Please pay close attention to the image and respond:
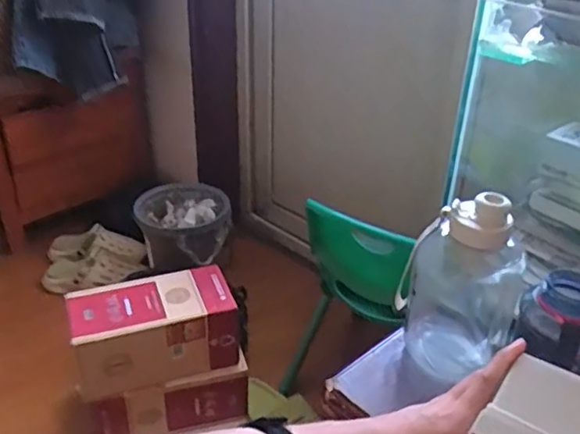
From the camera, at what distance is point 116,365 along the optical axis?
102.2cm

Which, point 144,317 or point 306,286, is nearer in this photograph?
point 144,317

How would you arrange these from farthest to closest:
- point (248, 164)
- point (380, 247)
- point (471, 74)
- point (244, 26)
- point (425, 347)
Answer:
point (248, 164) → point (244, 26) → point (380, 247) → point (425, 347) → point (471, 74)

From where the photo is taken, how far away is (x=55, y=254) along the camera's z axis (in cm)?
168.0

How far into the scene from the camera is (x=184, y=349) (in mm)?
1054

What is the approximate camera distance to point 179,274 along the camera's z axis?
1.131 meters

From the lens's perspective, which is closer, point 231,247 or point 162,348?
point 162,348

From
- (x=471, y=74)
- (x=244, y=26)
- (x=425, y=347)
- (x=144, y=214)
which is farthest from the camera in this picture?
(x=244, y=26)

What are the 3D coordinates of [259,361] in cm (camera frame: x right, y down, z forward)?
(-8.3, 39.7, 168.2)

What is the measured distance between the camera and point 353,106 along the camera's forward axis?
1.760 m

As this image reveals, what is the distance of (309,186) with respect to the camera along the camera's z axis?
1.889 metres

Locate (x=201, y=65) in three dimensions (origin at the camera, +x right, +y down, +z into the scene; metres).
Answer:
(-0.255, -0.436, 1.752)

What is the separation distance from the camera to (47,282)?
1.608 meters

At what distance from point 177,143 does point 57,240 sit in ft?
1.552

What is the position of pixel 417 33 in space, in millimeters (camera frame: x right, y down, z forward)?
(324, -467, 1555)

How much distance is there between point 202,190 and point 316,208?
1.950 feet

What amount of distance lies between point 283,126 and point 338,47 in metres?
0.291

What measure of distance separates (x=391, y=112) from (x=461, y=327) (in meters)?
1.029

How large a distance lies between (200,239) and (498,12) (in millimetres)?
958

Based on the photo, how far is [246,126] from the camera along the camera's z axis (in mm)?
1851

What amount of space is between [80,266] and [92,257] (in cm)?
3.9

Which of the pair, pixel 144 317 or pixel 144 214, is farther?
pixel 144 214

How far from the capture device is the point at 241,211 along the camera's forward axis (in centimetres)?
198.0
